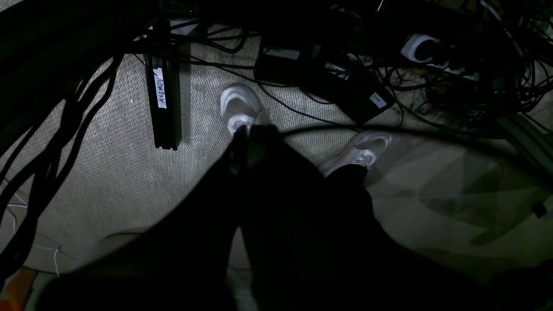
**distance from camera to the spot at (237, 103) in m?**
around 0.269 m

